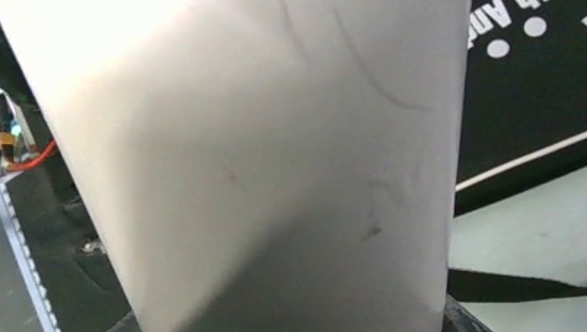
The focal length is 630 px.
If I'm looking through this camera, how far away is the point at (581, 60)?
[A] 0.530 metres [B] 0.798 metres [C] 1.203 metres [D] 0.351 metres
Answer: [D]
Determine whether the point at (214, 57) is positioned at a distance of less than 0.03 metres from the camera.
[A] Yes [B] No
Answer: [B]
How far is the point at (452, 56) from me, looking through this camera?
[A] 0.074 metres [B] 0.143 metres
Answer: [A]
For this image, determine the depth of the point at (171, 273).
[A] 0.164 metres [B] 0.080 metres [C] 0.115 metres
Answer: [B]
